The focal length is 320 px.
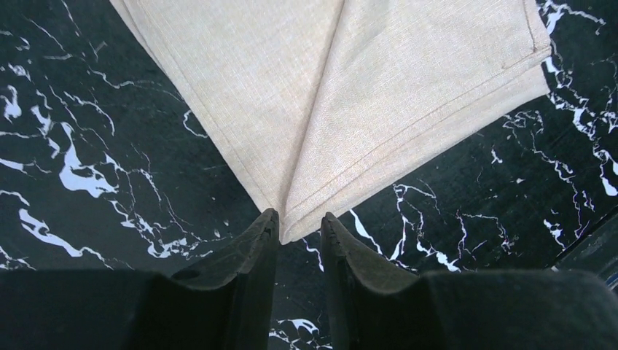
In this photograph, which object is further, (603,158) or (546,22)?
(603,158)

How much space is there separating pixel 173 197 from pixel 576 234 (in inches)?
14.75

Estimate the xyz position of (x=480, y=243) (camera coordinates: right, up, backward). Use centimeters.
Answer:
(16.5, -6.1, -29.1)

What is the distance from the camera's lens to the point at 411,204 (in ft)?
0.890

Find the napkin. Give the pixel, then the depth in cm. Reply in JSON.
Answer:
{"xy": [342, 87], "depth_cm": 23.5}

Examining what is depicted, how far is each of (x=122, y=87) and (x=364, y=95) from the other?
17.4 centimetres

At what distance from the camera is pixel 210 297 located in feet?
0.150

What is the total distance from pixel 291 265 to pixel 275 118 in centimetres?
12.4

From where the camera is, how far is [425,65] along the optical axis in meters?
0.238

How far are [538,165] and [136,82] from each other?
33.7 centimetres

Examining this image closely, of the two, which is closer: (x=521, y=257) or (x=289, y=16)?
(x=289, y=16)

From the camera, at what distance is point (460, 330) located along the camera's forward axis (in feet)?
0.097

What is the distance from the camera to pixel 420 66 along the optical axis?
238 millimetres

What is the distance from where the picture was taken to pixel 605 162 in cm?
28.8

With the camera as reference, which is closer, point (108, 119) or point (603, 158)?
point (108, 119)

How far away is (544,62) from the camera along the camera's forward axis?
0.256m

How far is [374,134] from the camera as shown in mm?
246

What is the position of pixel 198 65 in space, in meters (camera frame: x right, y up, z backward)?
(-0.073, 0.078, -0.218)
